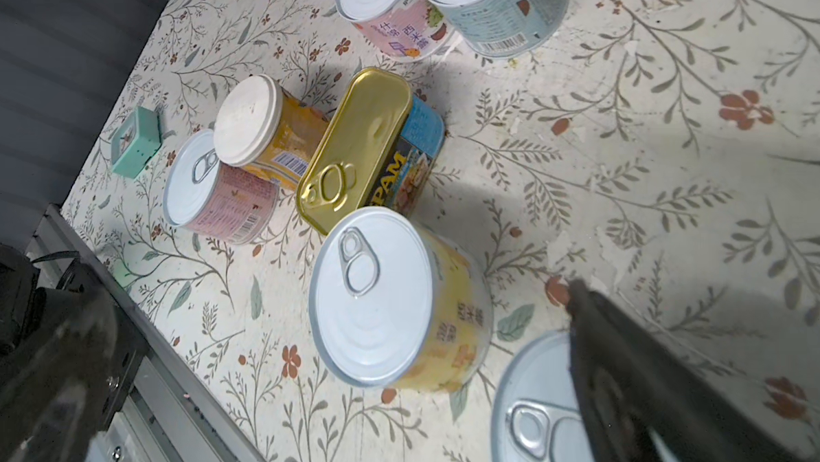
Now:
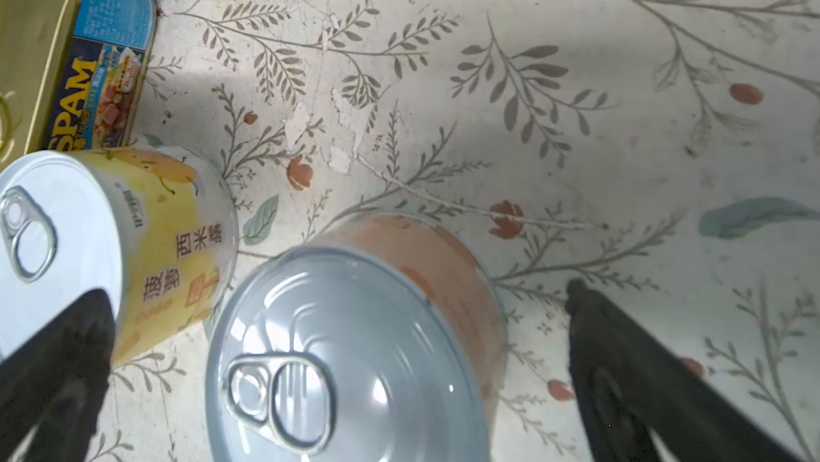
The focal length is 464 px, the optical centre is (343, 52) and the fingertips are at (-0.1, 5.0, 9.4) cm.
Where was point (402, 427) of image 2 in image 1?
out of view
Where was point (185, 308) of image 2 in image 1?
[450, 368]
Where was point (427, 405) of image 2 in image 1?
out of view
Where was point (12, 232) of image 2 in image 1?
[347, 257]
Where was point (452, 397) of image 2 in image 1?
out of view
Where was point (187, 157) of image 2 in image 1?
[458, 249]
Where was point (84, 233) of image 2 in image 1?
[400, 273]
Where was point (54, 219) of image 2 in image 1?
[379, 257]
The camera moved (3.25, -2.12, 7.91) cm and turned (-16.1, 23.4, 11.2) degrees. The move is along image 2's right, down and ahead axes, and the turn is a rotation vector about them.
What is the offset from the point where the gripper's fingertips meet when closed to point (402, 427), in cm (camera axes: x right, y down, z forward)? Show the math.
Match in image 1: out of view, so can't triangulate
Depth ≈ 10.6 cm
Right of the camera ≈ 1.4 cm
Down from the camera ≈ 8.1 cm
From the fingertips = (right, down, depth) - fingertips = (1.4, 8.1, 10.6) - (-0.1, 5.0, 9.4) = (1.5, 3.1, 1.2) cm
Between the fingers? no
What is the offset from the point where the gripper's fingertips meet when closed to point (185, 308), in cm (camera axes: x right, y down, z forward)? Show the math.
Match in image 1: (450, 368)
Lens distortion: small
Corrected for the turn = (450, 368) rotated by (16.1, -23.4, -11.2) degrees = (296, 193)
Disparity in y = 193 - 308 = -115 px
Pixels from centre = 193 - 52 = 141 px
Depth = (focal length * move down - pixels from centre * move ahead) / disparity = (464 * (-2.12) - 141 * 7.91) / (-115) = (-983.68 - 1115.31) / (-115) = -2098.99 / (-115) = 18.3 cm
Right of the camera ≈ -6.2 cm
Down from the camera ≈ 9.5 cm
From the fingertips = (right, down, depth) - fingertips = (-6.2, 9.5, 18.3) - (-0.1, 5.0, 9.4) = (-6.1, 4.5, 8.9) cm
Between the fingers? no
